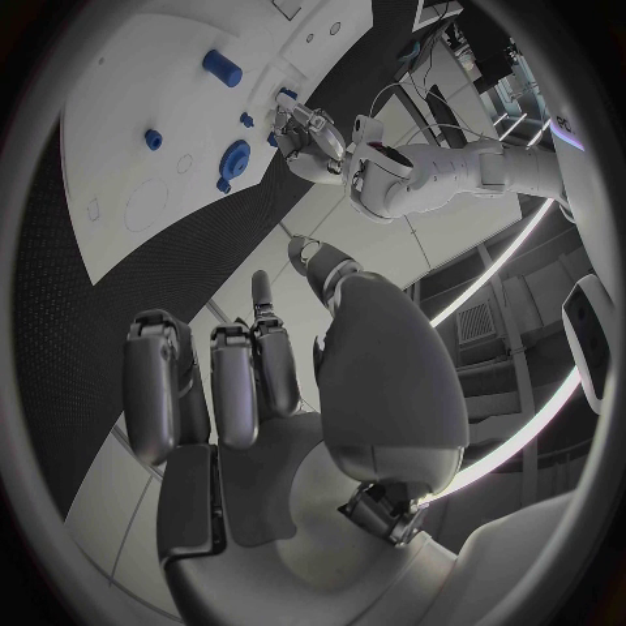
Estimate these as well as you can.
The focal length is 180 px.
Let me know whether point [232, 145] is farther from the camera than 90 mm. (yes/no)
Yes

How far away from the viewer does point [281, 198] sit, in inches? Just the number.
28.6

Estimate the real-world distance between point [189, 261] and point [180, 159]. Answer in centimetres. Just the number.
26.7

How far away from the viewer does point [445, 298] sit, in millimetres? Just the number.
2382

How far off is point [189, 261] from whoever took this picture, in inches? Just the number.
14.5

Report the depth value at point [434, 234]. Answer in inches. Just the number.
48.4

